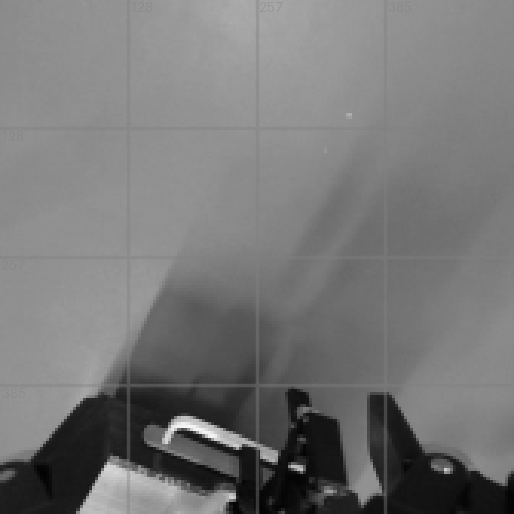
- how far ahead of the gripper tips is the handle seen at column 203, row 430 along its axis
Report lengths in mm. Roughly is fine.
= 265
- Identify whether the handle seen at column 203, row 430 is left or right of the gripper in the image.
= left
